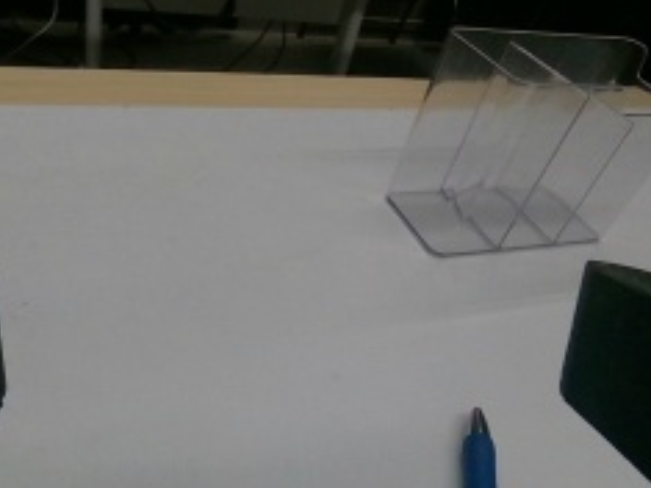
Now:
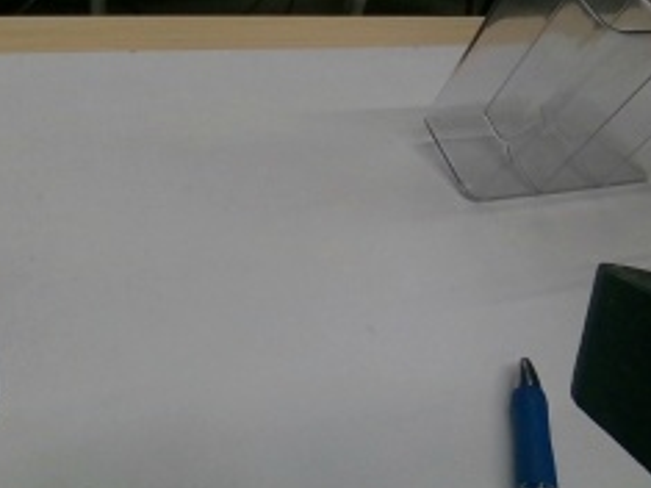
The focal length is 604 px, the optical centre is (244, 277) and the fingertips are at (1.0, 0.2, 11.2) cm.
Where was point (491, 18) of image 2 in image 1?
[434, 84]
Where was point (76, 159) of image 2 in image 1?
[68, 208]
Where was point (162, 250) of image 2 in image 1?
[145, 297]
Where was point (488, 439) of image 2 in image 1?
[441, 483]
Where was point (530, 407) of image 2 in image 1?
[479, 454]
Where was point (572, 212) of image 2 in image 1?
[528, 267]
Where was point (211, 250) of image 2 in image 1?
[191, 299]
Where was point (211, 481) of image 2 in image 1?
out of view
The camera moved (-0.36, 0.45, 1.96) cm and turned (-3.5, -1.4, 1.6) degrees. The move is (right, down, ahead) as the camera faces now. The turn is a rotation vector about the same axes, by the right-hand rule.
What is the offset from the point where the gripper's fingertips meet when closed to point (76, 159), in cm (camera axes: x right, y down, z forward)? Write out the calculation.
Match in image 1: (68, 208)
Lens distortion: small
With the camera's turn undone = (68, 208) rotated by (3.5, 1.4, -1.6) degrees = (80, 176)
Shift in y = 176 − 159 = 17 px
Pixels from centre = 176 − 277 = -101 px
Depth = (focal length × move down − pixels from centre × move ahead) / shift = (604 × 0.45 − (-101) × 1.96) / 17 = (271.8 − (-197.96)) / 17 = 469.76 / 17 = 27.6 cm
Right of the camera = (x − centre x) × depth / focal length = (76 − 244) × 27.6 / 604 = -7.7 cm
Down from the camera = (y − centre y) × depth / focal length = (159 − 277) × 27.6 / 604 = -5.4 cm
Offset = (right, down, depth) − fingertips = (-7.7, -5.4, 27.6) − (1.0, 0.2, 11.2) = (-8.7, -5.6, 16.4) cm
Between the fingers? no
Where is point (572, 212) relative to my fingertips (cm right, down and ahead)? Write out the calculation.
Match in image 1: (528, 267)
Lens distortion: small
With the camera's turn undone = (528, 267) rotated by (3.5, 1.4, -1.6) degrees = (546, 221)
Shift in x = 546 − 572 = -26 px
Pixels from centre = 546 − 244 = 302 px
Depth = (focal length × move right − pixels from centre × move ahead) / shift = (604 × (-0.36) − 302 × 1.96) / (-26) = (-217.44 − 591.92) / (-26) = -809.36 / (-26) = 31.1 cm
Right of the camera = (x − centre x) × depth / focal length = (572 − 244) × 31.1 / 604 = 16.9 cm
Down from the camera = (y − centre y) × depth / focal length = (212 − 277) × 31.1 / 604 = -3.3 cm
Offset = (right, down, depth) − fingertips = (16.9, -3.3, 31.1) − (1.0, 0.2, 11.2) = (15.9, -3.5, 19.9) cm
Between the fingers? no
